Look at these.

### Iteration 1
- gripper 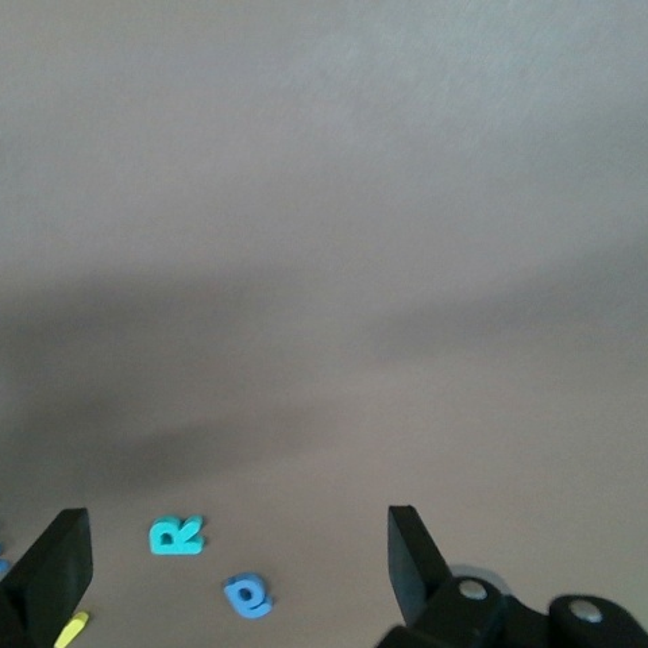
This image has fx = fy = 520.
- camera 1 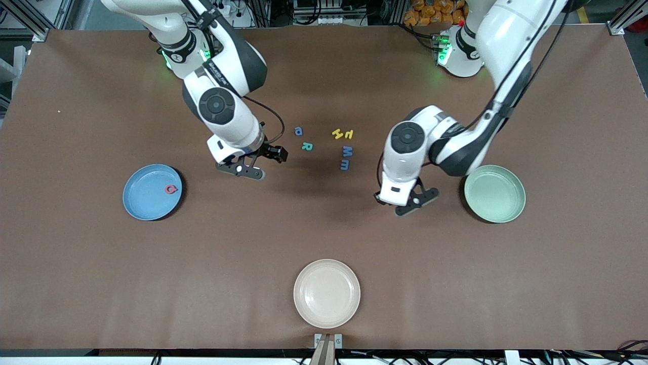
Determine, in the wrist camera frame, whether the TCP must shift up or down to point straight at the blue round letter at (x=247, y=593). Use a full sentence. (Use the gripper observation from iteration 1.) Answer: In my own camera frame, to point at the blue round letter at (x=247, y=593) I have to go down.

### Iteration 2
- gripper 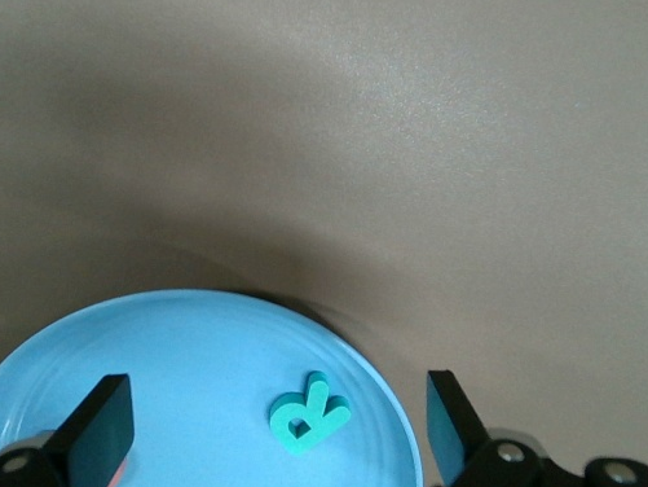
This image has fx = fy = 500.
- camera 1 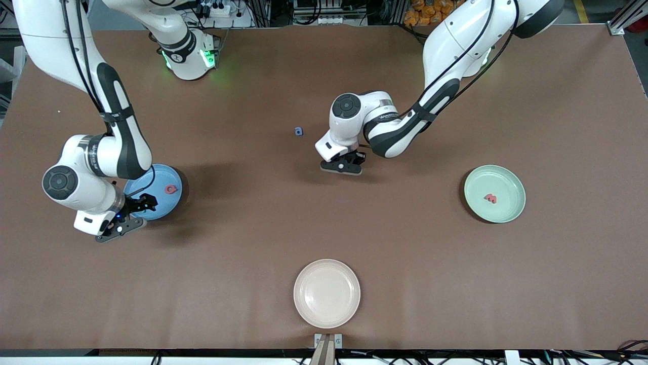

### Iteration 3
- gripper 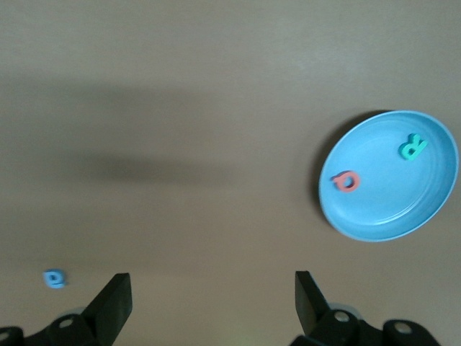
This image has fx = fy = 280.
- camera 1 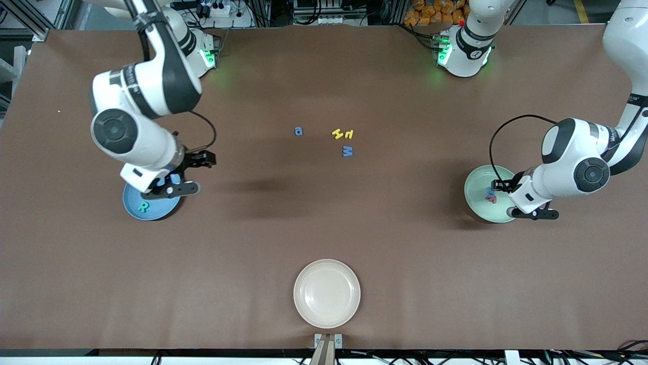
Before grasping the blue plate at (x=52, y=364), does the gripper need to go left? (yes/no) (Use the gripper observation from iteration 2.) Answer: yes
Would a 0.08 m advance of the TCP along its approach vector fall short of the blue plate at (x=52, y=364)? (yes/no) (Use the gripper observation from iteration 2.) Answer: no
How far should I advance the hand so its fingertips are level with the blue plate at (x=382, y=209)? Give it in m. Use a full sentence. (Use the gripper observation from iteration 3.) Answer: The remaining forward travel before the fingers are even with the blue plate at (x=382, y=209) is 0.259 m.
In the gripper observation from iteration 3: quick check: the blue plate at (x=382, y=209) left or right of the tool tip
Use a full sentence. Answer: To center on the blue plate at (x=382, y=209), the arm must translate right.
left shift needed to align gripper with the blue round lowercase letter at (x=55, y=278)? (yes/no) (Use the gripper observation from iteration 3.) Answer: yes
